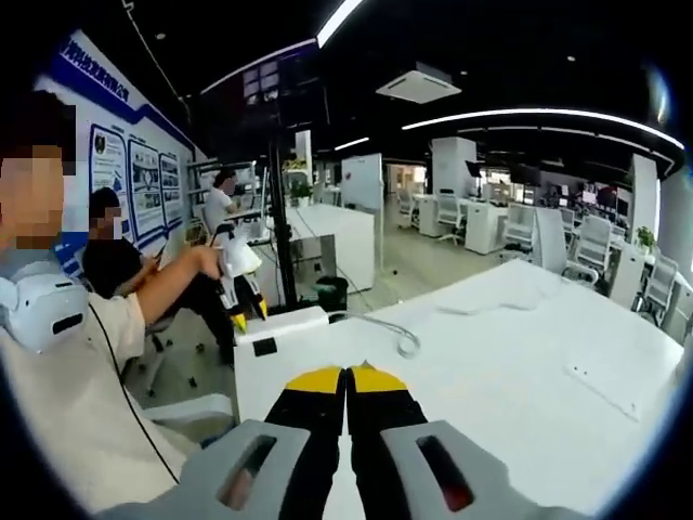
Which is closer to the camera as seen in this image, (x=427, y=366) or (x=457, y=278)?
(x=427, y=366)

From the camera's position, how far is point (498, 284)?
2.131 ft

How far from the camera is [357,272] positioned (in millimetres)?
2173

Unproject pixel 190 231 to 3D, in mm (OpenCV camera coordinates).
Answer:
(-2595, -532, 3143)

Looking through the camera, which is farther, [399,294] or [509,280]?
[399,294]

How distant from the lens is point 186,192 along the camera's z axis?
3.55 m

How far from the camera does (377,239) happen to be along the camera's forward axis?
2923 millimetres

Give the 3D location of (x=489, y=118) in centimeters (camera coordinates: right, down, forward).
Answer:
(307.6, -308.7, 341.0)

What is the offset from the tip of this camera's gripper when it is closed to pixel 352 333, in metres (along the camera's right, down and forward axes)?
(0.003, 0.099, 0.359)

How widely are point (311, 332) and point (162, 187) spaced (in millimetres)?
3375

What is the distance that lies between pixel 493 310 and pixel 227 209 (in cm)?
247.5

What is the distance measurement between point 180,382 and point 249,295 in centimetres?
123.9

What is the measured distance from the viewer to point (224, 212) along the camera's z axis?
217.0 cm

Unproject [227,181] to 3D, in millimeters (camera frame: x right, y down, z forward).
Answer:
(-1316, -914, 2194)

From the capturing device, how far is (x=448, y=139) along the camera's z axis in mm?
4762

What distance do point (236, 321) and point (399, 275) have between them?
7.507ft

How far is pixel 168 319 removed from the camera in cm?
97.6

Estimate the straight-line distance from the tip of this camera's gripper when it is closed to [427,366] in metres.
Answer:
0.32

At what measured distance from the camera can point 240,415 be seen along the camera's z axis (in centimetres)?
27.4

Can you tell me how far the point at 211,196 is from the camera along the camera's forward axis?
210.0 centimetres

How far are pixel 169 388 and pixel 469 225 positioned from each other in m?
4.08

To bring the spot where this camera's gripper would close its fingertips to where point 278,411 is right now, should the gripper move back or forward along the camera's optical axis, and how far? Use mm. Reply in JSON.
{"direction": "back", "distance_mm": 65}

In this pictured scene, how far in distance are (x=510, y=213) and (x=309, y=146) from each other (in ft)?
10.63

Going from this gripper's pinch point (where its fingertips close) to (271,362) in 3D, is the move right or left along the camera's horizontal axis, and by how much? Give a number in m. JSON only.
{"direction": "left", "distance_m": 0.157}

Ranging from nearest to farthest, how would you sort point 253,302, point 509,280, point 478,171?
point 253,302, point 509,280, point 478,171

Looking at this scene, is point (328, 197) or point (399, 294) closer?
point (399, 294)

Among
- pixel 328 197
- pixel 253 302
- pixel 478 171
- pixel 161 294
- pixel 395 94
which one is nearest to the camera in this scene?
pixel 161 294
